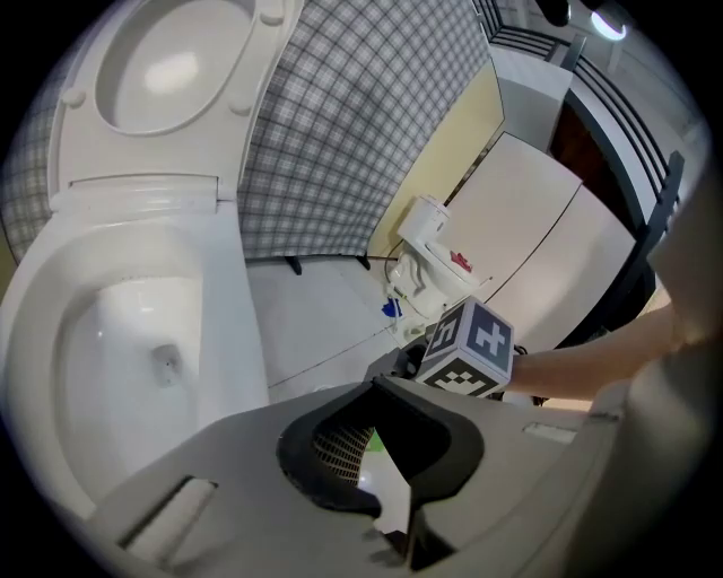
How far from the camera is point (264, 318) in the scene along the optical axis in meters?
0.575

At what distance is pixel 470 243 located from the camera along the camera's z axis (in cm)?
141.4

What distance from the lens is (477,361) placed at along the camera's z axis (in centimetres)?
11.7

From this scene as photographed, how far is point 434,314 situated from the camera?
4.050 ft

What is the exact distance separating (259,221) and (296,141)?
0.333 meters

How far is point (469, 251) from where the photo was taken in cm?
143.0

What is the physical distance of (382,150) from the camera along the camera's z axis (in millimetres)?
672

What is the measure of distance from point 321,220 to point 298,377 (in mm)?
696

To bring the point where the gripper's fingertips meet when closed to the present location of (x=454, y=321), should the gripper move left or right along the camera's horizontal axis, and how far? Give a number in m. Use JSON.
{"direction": "right", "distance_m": 0.081}

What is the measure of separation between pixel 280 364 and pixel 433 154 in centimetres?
133.8

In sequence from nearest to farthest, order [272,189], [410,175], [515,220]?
[272,189] < [410,175] < [515,220]

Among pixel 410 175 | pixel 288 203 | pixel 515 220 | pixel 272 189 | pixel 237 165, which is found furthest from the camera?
pixel 515 220

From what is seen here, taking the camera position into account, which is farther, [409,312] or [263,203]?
[409,312]

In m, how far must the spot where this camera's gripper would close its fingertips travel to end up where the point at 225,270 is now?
0.194

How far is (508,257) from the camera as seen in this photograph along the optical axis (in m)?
1.229

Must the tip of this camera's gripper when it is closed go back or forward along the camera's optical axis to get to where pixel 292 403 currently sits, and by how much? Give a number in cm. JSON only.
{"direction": "back", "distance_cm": 4.0}

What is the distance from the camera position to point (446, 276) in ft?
3.143

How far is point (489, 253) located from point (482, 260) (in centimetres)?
8.8

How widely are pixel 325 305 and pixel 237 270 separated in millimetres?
617

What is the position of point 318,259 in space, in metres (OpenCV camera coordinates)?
(-0.288, -0.193, 1.031)

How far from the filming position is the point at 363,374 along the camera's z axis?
61.0cm

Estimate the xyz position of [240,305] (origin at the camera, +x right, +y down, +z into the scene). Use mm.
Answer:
(-127, 16, 152)

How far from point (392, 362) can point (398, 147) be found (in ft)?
3.123

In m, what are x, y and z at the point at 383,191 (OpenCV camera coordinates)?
(0.109, -0.561, 0.885)

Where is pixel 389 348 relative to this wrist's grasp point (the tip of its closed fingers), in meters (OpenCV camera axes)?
(0.109, 0.221, 0.663)

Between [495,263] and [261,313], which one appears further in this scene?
[495,263]

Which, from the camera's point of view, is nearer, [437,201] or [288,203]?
[288,203]
